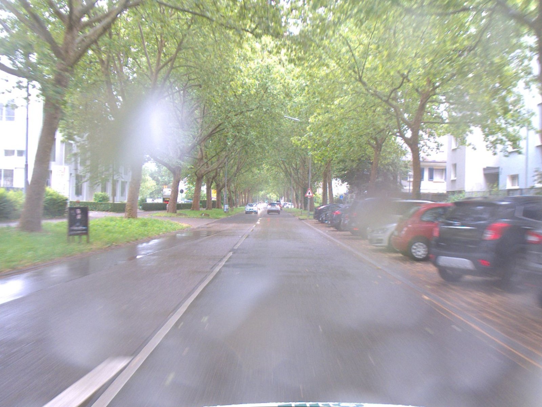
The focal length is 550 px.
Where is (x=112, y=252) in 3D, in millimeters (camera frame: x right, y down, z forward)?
(-5165, 1531, 18066)

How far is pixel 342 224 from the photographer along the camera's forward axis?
1082 inches

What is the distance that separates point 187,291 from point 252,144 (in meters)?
39.4

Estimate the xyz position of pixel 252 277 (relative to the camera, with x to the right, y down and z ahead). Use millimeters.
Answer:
(-400, 1502, 11653)

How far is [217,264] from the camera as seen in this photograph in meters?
14.4

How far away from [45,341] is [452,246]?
6.88 meters

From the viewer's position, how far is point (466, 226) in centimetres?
975

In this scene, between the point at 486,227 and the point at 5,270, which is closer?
the point at 486,227

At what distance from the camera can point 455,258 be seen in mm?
9900

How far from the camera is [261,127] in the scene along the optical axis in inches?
1866

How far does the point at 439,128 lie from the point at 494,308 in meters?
31.8

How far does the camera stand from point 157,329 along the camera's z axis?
6951mm

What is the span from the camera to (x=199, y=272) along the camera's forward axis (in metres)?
12.6

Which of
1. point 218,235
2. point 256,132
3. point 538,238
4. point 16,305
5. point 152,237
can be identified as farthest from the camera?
point 256,132

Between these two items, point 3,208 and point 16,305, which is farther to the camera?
point 3,208

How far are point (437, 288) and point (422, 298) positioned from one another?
42.2 inches

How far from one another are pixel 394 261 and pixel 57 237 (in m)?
12.4

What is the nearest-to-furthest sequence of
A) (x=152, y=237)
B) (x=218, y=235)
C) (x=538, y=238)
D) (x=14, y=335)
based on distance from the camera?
1. (x=14, y=335)
2. (x=538, y=238)
3. (x=152, y=237)
4. (x=218, y=235)

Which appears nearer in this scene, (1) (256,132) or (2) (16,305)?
(2) (16,305)

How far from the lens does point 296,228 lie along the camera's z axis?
51422 millimetres

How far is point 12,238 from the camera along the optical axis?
19094 mm

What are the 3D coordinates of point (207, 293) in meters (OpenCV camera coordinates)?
(-1.09, 1.49, 9.52)

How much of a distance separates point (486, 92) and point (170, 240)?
1454 cm
